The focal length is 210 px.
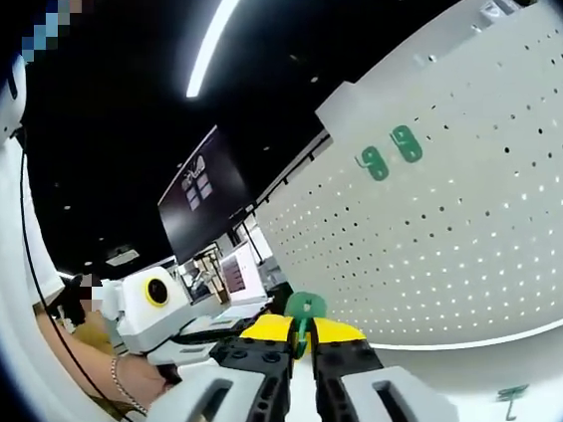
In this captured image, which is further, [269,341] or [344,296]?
[344,296]

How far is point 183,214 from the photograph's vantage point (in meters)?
0.869

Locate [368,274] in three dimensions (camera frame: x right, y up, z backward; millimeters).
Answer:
(136, -100, -302)

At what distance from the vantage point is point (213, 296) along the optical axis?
4339mm

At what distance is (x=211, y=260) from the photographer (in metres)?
4.281

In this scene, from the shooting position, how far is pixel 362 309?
0.332m

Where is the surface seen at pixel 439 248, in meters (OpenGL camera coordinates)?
(0.190, -0.044, -0.199)

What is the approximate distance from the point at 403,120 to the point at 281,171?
14.138ft

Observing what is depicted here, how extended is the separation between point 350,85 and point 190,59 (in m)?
2.112

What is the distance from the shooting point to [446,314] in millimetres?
201

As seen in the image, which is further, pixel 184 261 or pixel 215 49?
pixel 215 49

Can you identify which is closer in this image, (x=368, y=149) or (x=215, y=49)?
(x=368, y=149)

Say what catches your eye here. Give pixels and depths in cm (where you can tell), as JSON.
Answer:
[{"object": "white tabletop", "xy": [556, 353]}, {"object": "pegboard", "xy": [486, 234]}, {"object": "dark wall screen", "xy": [199, 199], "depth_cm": 79.7}, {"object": "spare green hook", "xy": [506, 398]}]

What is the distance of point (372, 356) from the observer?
0.196 feet

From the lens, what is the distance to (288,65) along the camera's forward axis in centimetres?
217.1

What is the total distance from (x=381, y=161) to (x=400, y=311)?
0.232 metres

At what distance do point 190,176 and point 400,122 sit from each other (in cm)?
80.4

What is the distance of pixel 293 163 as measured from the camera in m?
4.275
